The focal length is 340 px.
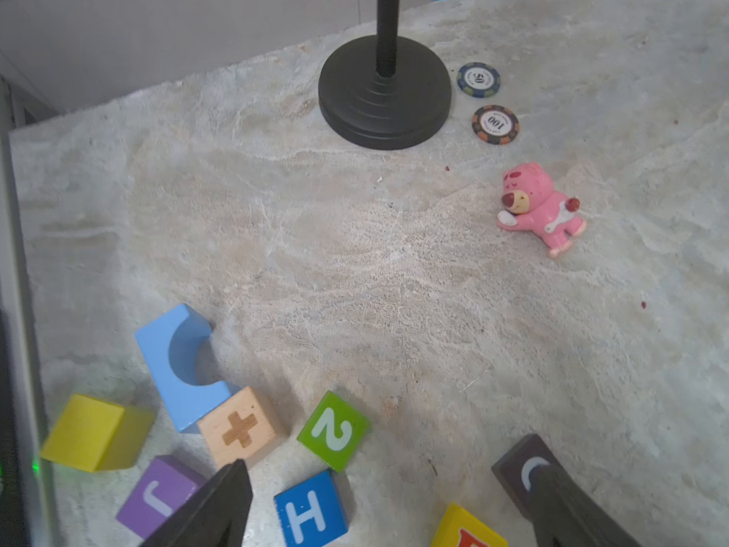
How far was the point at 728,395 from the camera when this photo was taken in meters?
0.197

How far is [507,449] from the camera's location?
19.1 cm

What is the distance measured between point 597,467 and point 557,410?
3.5 cm

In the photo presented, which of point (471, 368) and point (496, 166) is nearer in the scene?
point (471, 368)

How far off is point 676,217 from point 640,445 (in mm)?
173

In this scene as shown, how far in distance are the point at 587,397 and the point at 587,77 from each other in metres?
0.280

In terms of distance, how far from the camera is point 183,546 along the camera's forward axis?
0.210ft

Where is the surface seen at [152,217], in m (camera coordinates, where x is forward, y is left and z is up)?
(0.262, 0.155, 0.038)

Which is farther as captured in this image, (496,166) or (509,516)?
(496,166)

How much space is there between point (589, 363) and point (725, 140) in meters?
0.251

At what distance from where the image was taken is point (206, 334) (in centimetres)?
22.2

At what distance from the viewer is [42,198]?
269mm

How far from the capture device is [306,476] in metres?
0.191

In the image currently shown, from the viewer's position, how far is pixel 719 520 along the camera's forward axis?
17.1 centimetres

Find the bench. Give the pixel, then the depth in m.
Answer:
(390, 281), 0.235 m

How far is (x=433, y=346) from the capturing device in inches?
8.63

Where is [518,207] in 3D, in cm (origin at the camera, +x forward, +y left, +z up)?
(23.2, -11.0, 4.3)
